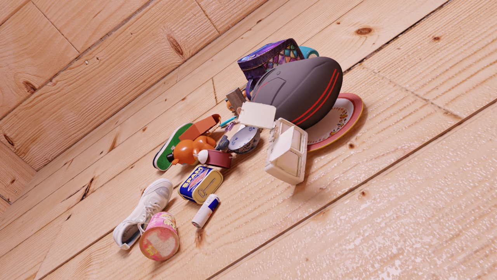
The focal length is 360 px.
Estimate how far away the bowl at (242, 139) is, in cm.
108.8
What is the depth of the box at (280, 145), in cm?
78.3
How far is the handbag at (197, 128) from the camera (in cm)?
133.2
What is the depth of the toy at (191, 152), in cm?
124.1
